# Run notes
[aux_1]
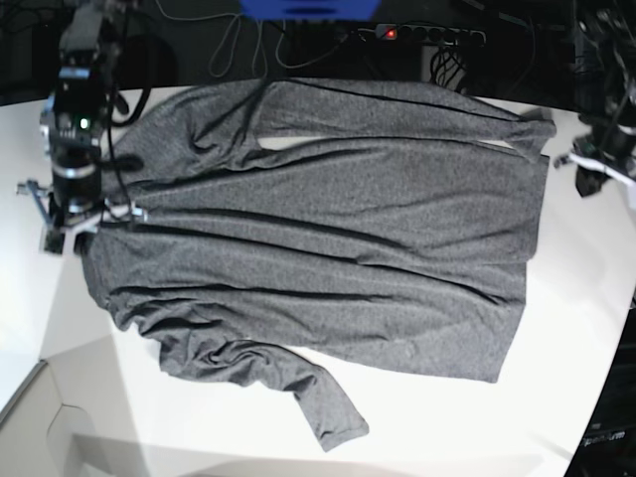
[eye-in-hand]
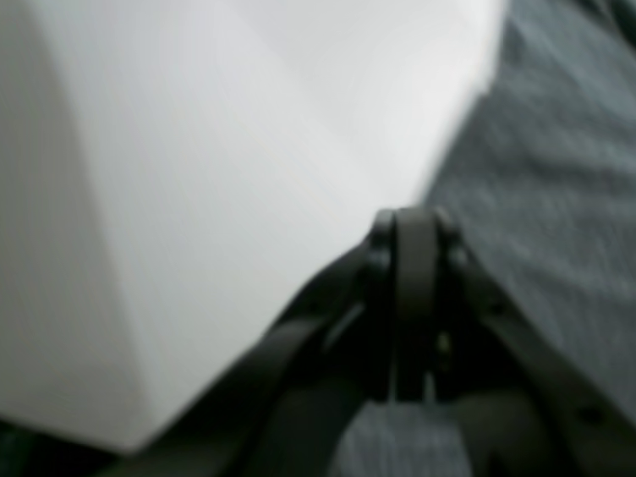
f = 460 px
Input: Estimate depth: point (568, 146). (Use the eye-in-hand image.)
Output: 23.3 centimetres
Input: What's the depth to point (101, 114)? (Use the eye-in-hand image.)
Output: 24.3 centimetres
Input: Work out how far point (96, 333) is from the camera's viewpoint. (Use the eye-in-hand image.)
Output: 22.5 centimetres
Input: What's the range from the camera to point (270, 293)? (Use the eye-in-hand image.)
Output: 22.4 centimetres
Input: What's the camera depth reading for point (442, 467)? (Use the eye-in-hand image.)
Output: 20.5 centimetres
